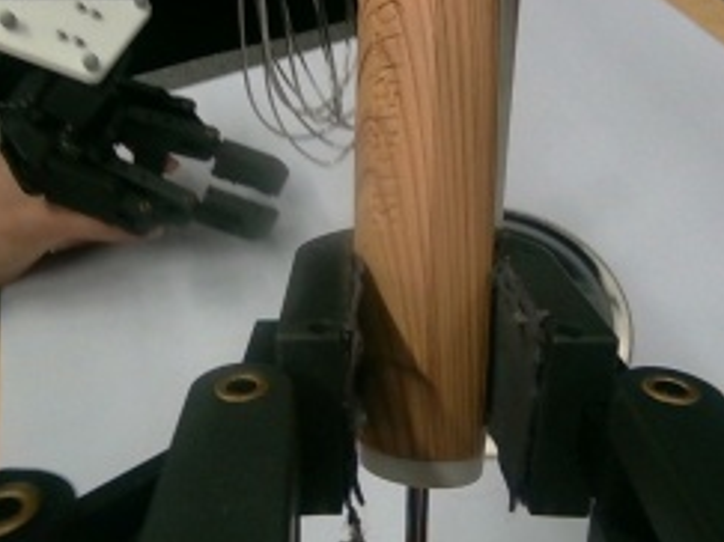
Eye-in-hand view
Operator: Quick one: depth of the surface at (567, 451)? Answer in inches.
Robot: ~3.1 in
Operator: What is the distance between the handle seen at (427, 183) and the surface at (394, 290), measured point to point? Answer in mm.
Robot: ~16 mm
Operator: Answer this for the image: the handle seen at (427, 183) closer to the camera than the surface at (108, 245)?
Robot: Yes
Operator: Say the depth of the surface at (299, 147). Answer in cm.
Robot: ~42.4 cm
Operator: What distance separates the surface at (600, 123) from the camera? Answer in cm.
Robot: ~40.7 cm
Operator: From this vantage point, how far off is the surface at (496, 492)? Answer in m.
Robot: ~0.279 m
